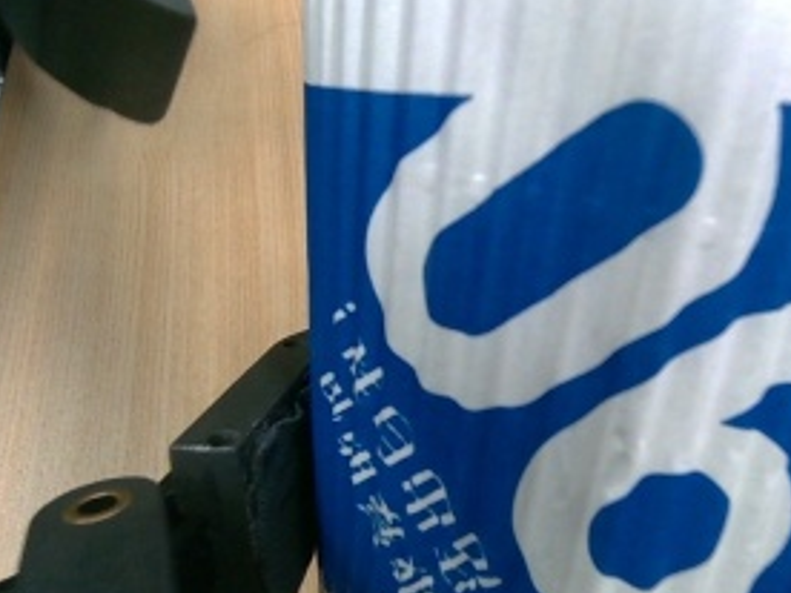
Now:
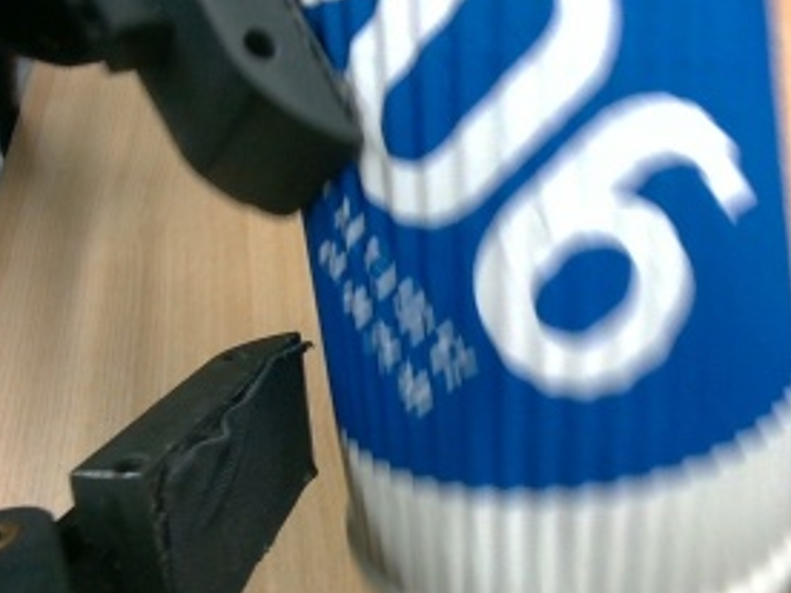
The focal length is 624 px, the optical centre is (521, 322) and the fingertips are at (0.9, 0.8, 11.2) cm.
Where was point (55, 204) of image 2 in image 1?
[54, 133]
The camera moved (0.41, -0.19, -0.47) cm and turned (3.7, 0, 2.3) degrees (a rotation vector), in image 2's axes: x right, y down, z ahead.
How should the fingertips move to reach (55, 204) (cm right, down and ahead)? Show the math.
Match in image 1: (54, 133)
Lens distortion: small
Corrected for the turn = (54, 133) rotated by (-3.7, 0, -2.3) degrees = (55, 195)
Disparity in y = 195 − 204 = -9 px, too small to triangulate
Depth ≈ 22.7 cm
Right of the camera = (x − centre x) × depth / focal length = (55 − 521) × 22.7 / 624 = -17.0 cm
Down from the camera = (y − centre y) × depth / focal length = (204 − 322) × 22.7 / 624 = -4.3 cm
From the fingertips = (right, down, depth) − fingertips = (-17.0, -4.3, 22.7) − (0.9, 0.8, 11.2) = (-17.9, -5.1, 11.5) cm
If I closed now, would that point be between the fingertips? no
